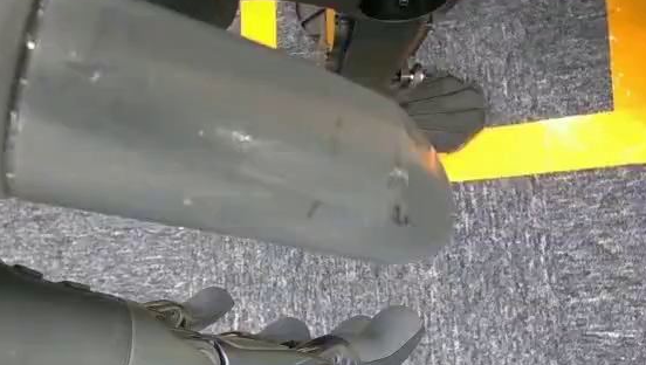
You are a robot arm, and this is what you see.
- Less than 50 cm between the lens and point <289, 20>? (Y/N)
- N
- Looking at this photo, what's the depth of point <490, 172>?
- 63.3 cm
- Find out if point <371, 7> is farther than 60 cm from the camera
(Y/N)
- N
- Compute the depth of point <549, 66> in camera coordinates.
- 62.4 cm
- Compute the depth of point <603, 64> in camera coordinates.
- 60.3 cm
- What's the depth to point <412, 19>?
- 31.6 cm
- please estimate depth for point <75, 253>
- 86.6 cm
